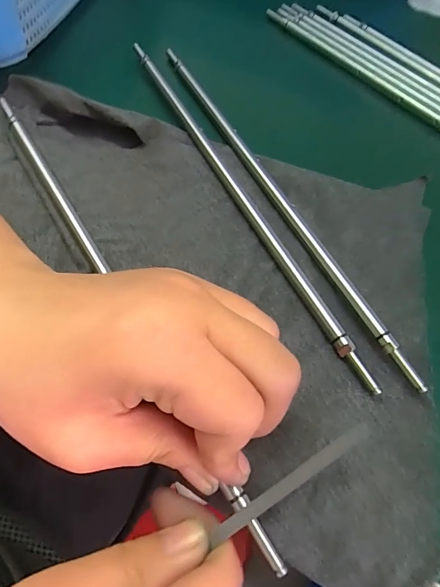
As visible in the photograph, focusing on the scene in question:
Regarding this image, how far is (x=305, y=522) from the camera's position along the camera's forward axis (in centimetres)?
13.7

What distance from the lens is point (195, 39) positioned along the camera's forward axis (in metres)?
0.473

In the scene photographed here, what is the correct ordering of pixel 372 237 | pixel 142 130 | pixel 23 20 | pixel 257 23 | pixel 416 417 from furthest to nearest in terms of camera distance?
pixel 257 23 > pixel 23 20 > pixel 142 130 > pixel 372 237 > pixel 416 417

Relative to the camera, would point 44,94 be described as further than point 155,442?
Yes

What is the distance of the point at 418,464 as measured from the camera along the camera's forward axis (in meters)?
0.146

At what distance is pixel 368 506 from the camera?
0.136 m

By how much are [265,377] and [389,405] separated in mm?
73

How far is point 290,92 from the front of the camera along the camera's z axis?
1.567ft

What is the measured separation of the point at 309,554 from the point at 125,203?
0.593 feet

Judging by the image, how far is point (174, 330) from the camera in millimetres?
107

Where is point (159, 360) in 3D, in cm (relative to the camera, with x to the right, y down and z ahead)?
(-1.6, 1.8, 10.3)

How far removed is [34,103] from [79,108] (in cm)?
4.3

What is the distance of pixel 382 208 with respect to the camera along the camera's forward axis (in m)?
0.205

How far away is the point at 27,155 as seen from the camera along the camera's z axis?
21.5cm

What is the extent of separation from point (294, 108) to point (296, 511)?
49.4cm

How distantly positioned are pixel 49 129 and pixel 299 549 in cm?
25.9

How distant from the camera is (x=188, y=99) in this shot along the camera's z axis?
0.863 feet

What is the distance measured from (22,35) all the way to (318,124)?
0.369 metres

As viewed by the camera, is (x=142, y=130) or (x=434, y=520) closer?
(x=434, y=520)

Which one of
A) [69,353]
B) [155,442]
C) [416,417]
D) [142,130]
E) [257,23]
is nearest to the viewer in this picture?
[69,353]

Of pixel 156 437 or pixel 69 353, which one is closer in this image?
pixel 69 353

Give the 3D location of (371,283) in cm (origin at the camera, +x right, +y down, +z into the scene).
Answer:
(7.5, -0.5, 18.7)

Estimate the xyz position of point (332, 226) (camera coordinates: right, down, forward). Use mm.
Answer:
(60, -36, 204)
